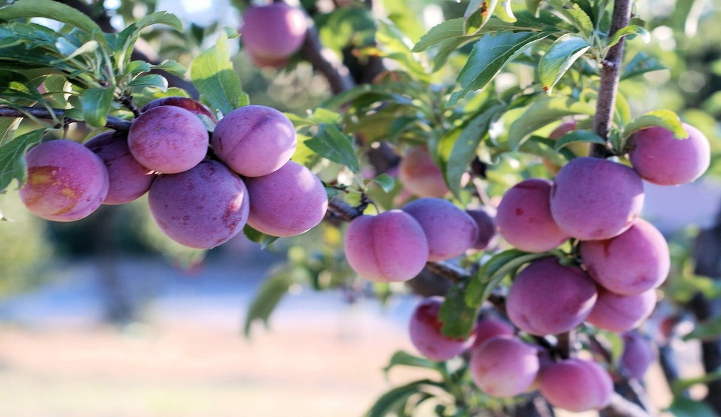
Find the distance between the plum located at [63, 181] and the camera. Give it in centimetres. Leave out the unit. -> 44.4
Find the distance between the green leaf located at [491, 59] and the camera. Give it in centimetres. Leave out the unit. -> 50.9
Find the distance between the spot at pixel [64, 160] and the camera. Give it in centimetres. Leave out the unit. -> 44.5
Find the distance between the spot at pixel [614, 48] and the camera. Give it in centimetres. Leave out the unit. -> 52.8
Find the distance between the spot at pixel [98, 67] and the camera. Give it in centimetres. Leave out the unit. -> 46.4
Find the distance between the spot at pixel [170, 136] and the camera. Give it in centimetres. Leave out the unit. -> 44.5
